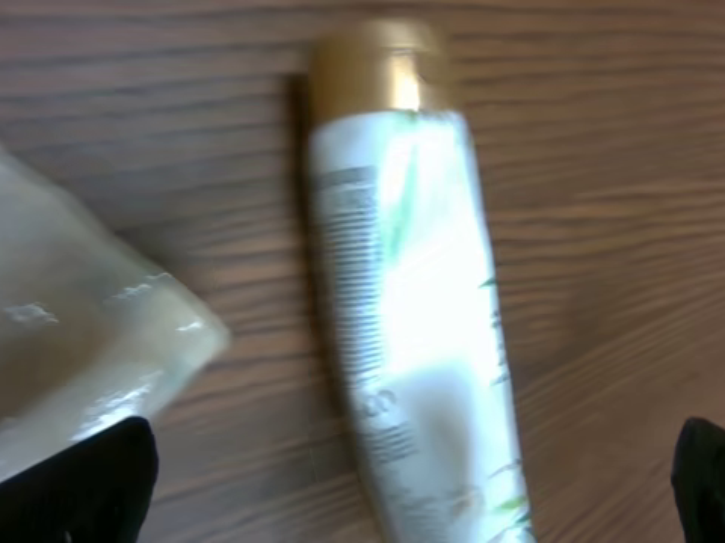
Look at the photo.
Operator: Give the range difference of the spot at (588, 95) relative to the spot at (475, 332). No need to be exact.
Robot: That's about 3 in.
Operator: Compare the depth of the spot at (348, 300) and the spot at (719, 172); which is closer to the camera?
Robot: The spot at (348, 300), it seems.
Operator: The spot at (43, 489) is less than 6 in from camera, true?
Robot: Yes.
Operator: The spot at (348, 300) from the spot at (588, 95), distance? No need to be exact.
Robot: About 7 in.
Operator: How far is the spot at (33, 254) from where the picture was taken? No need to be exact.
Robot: I'd say 6 in.
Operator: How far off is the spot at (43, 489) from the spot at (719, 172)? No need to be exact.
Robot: It's about 14 in.
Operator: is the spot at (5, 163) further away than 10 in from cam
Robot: No.
